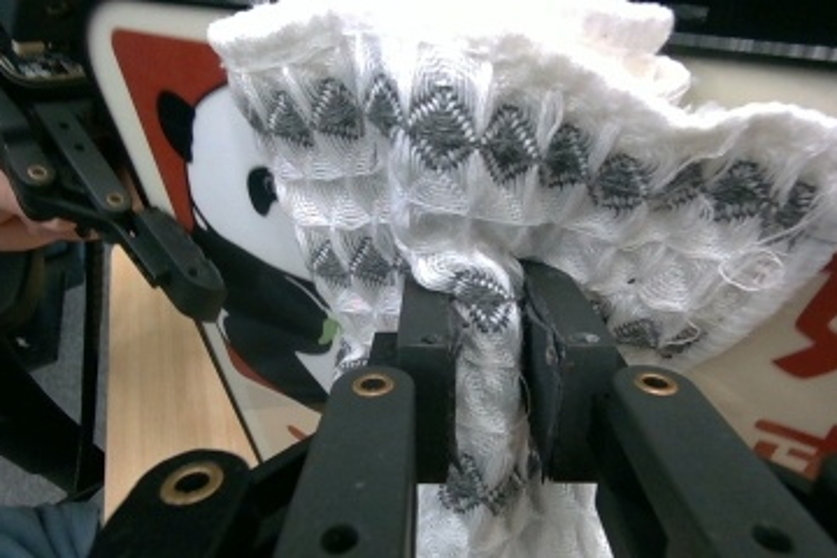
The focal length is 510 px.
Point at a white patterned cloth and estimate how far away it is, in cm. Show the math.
Pixel: (482, 142)
Endpoints: (338, 318), (829, 118)
Apparent size = √((829 − 338)² + (318 − 118)²) = 530 px
Actual size ≈ 8.7 cm
Distance from the camera = focal length × actual size / apparent size = 510 × 8.7 / 530 = 8.4 cm
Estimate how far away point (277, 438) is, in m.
0.242
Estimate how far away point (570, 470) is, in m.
0.078
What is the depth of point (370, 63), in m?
0.076
